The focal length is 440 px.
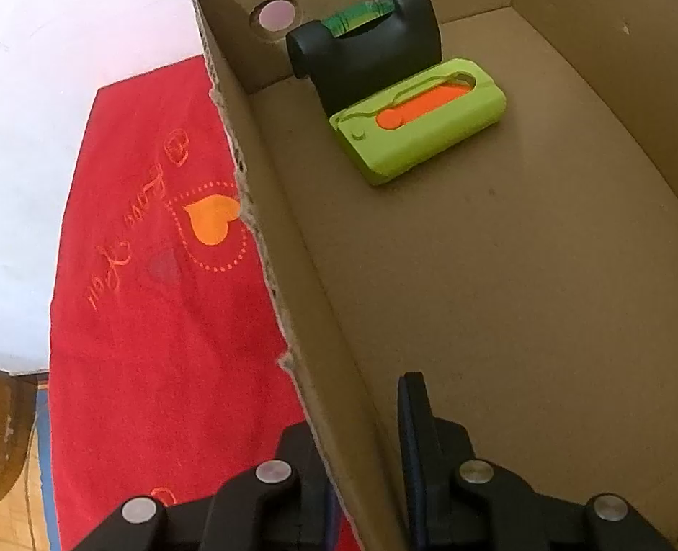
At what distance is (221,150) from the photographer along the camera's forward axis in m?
0.25

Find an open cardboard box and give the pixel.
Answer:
(290, 294)

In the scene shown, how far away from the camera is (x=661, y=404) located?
0.488ft

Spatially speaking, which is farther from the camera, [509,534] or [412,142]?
[412,142]

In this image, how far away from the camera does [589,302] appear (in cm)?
17.0

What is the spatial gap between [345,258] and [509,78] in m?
0.13

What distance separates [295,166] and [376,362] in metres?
0.10

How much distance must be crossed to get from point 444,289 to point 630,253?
9.1cm

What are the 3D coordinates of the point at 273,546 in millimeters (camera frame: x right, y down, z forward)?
(-13, 50, 70)

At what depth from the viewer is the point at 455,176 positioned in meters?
0.19

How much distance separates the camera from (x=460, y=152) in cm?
19.7

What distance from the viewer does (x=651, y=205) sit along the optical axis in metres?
0.17

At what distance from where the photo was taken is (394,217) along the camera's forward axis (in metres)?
0.19

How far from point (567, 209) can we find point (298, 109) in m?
0.14

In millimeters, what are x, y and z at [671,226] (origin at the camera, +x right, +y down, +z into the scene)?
(161, -25, 170)

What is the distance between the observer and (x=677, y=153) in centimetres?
16.2

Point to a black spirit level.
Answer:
(369,38)

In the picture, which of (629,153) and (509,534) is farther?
(629,153)

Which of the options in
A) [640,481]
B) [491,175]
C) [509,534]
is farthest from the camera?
[491,175]

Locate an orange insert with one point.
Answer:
(429, 102)
